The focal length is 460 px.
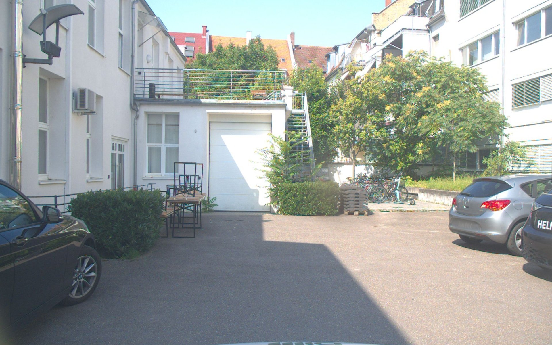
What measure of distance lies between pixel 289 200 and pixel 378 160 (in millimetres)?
12462

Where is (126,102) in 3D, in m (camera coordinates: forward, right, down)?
(16.64, -5.50, -2.31)

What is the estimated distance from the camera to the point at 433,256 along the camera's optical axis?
8477mm

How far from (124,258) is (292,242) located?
3.49 meters

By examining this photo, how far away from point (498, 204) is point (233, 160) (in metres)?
11.3

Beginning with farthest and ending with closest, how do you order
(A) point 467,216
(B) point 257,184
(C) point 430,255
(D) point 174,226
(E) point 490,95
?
(E) point 490,95 > (B) point 257,184 > (D) point 174,226 > (A) point 467,216 > (C) point 430,255

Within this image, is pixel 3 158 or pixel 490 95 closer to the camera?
pixel 3 158

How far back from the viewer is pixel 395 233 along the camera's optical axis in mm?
11800

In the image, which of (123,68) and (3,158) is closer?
(3,158)

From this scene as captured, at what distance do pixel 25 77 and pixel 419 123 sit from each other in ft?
62.2

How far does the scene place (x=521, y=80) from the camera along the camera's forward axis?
23.4 m

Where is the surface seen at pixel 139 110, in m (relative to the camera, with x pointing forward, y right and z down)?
(17.36, -5.28, -2.09)

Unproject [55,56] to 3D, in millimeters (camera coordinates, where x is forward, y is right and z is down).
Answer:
(9448, -4590, -2191)

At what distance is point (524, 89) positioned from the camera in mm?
23257

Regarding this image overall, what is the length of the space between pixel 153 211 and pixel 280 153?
10.1 m

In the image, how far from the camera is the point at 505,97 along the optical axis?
24.5 m

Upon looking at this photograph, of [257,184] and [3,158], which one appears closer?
[3,158]

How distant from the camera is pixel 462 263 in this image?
25.6 feet

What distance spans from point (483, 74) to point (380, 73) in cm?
626

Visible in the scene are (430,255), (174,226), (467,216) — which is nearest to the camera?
(430,255)

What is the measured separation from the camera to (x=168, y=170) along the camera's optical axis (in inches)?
717

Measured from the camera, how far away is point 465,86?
24041 mm

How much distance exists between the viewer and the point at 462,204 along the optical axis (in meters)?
9.59
